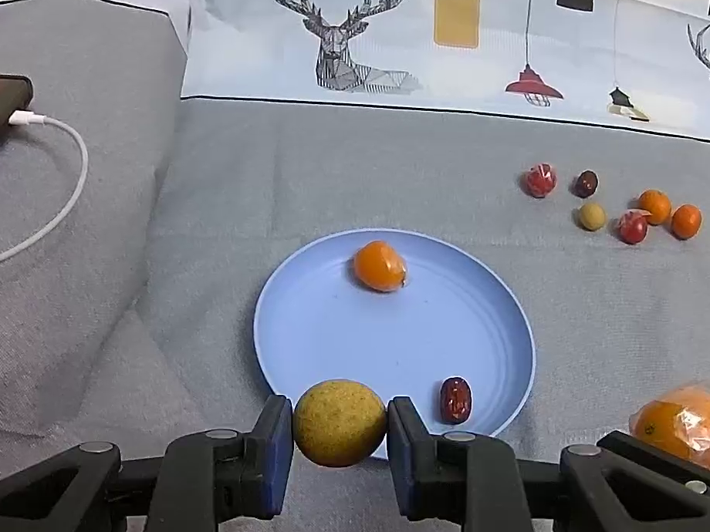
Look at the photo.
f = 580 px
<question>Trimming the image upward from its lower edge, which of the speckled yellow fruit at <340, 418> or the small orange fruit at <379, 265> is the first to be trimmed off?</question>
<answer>The speckled yellow fruit</answer>
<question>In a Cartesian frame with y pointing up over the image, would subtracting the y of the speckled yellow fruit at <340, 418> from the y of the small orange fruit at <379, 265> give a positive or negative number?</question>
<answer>Positive</answer>
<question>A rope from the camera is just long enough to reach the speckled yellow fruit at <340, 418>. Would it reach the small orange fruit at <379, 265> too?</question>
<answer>No</answer>
